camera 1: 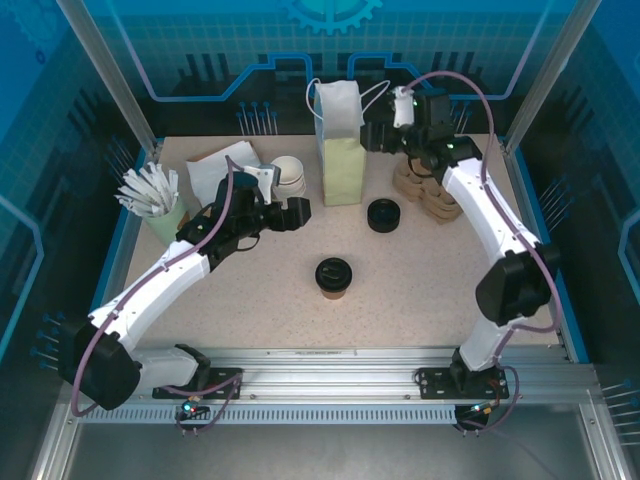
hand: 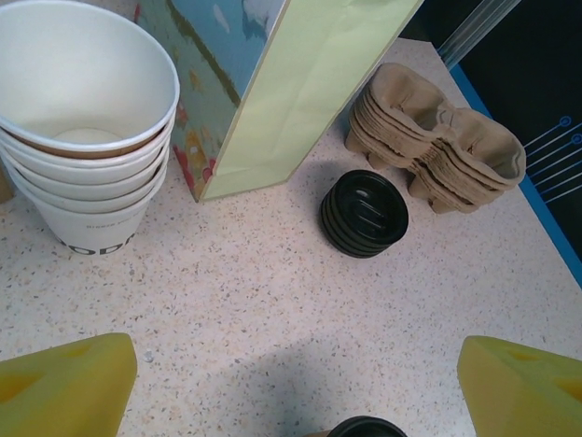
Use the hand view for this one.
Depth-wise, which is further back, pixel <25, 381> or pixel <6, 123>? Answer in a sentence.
Pixel <6, 123> is further.
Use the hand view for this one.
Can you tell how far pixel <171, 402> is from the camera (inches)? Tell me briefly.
Estimated at 11.0 inches.
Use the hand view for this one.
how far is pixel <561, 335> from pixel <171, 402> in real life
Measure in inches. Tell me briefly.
~20.8 inches
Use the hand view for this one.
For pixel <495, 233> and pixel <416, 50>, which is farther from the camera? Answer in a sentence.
Pixel <416, 50> is the farther one.
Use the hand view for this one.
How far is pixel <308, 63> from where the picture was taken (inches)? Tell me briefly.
Roughly 9.5 inches.
